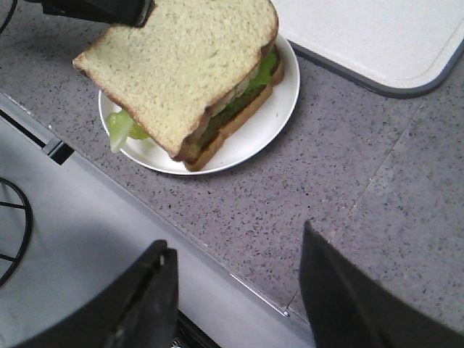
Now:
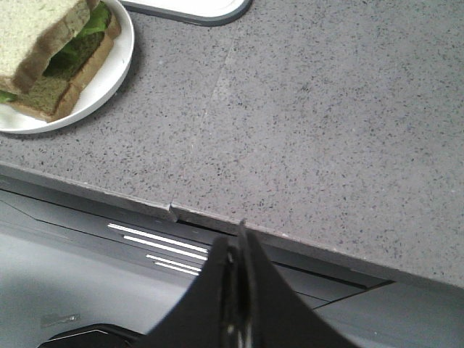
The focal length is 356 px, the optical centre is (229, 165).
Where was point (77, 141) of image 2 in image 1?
[209, 193]
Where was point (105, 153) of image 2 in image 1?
[233, 217]
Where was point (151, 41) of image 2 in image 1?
[312, 98]
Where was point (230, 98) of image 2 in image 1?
[389, 195]
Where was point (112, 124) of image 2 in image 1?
[247, 185]
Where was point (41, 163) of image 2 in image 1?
[169, 206]
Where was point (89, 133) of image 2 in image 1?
[222, 188]
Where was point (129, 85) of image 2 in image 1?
[276, 145]
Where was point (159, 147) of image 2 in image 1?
[291, 231]
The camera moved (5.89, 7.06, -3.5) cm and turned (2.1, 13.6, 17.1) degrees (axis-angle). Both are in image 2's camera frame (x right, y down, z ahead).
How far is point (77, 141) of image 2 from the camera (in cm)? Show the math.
Same point in image 1: (209, 193)
Lens distortion: small
Corrected for the turn = (209, 193) rotated by (-2.1, -13.6, -17.1) degrees = (134, 225)
Shift in y = 225 - 141 = 84 px
Pixels from centre = 225 - 165 = 60 px
Depth = (focal length * move down - pixels from centre * move ahead) / shift = (356 * 7.06 - 60 * (-3.5)) / 84 = (2513.36 - (-210)) / 84 = 2723.36 / 84 = 32.4 cm
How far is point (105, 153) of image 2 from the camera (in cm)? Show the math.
Same point in image 1: (233, 217)
Lens distortion: small
Corrected for the turn = (233, 217) rotated by (-2.1, -13.6, -17.1) degrees = (166, 241)
Shift in y = 241 - 153 = 88 px
Pixels from centre = 241 - 165 = 76 px
Depth = (focal length * move down - pixels from centre * move ahead) / shift = (356 * 7.06 - 76 * (-3.5)) / 88 = (2513.36 - (-266)) / 88 = 2779.36 / 88 = 31.6 cm
